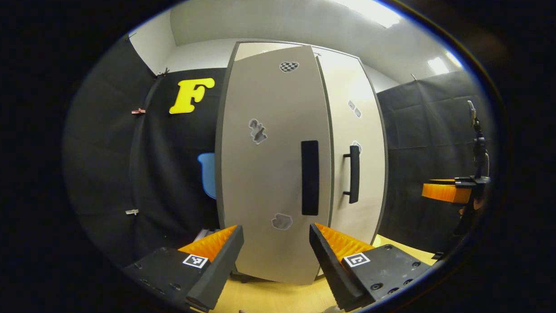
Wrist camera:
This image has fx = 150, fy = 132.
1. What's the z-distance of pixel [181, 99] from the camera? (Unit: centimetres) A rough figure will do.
75 centimetres
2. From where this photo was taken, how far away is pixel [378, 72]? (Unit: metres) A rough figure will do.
1.16 metres
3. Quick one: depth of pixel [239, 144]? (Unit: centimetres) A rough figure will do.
32 centimetres
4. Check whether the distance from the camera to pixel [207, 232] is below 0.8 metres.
yes
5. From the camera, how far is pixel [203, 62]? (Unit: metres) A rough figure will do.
0.82 metres
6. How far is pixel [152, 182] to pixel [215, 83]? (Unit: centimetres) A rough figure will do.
87 centimetres
